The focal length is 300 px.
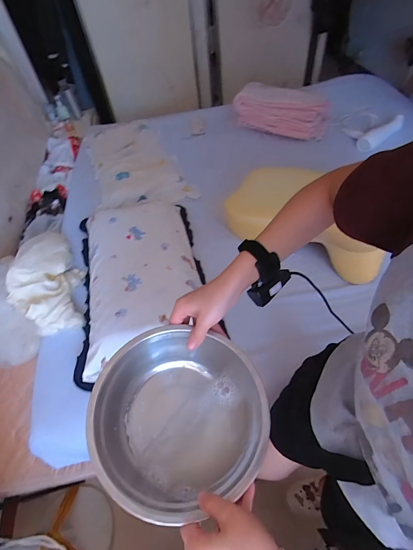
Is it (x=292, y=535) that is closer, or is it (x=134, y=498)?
(x=134, y=498)

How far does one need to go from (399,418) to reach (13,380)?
109.3 centimetres

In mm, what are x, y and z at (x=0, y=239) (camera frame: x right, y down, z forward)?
(-821, -141, 1202)

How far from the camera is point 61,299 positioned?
0.961 m

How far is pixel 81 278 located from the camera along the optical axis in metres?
1.099

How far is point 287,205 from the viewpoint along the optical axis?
433 mm

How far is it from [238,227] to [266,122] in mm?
1020

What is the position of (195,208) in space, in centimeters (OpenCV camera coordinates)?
(-5.0, -30.3, 138.1)

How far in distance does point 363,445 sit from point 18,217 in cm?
150.4

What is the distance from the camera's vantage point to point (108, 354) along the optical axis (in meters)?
0.852

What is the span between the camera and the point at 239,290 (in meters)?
0.425

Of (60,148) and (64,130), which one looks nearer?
(60,148)

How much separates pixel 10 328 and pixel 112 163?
1032 millimetres

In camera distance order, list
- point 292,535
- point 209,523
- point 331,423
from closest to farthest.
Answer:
point 209,523 < point 331,423 < point 292,535

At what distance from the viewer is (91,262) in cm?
107.4

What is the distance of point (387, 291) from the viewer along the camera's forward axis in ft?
0.849

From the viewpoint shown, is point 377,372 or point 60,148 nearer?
point 377,372

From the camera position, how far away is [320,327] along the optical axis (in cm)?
94.9

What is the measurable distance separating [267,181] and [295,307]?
469mm

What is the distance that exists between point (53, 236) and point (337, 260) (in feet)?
3.410

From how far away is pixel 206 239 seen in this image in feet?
4.054

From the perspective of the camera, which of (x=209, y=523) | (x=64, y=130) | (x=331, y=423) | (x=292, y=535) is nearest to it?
(x=209, y=523)

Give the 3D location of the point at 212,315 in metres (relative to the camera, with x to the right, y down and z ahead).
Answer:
(0.008, 0.056, 0.415)
